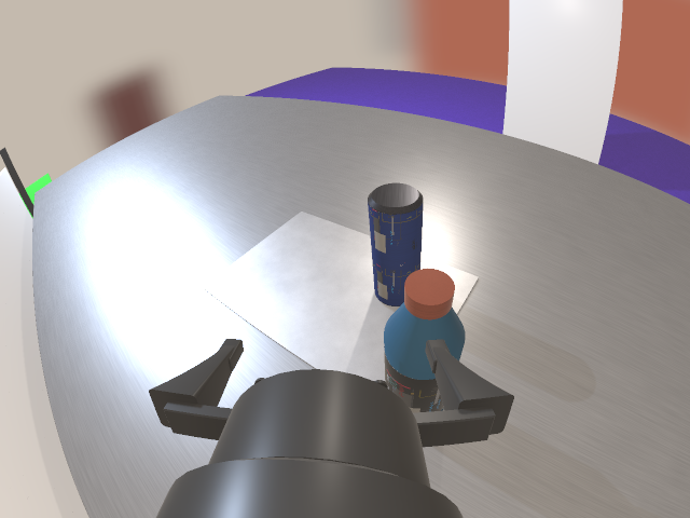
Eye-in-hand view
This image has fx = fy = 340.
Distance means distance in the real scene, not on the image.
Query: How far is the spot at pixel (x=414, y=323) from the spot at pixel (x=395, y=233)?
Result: Around 13cm
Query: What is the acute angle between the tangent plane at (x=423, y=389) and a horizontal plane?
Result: Around 90°
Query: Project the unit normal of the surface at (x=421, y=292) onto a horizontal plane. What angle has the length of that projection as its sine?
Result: Around 0°
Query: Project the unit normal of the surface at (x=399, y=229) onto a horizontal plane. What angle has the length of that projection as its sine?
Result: Around 90°
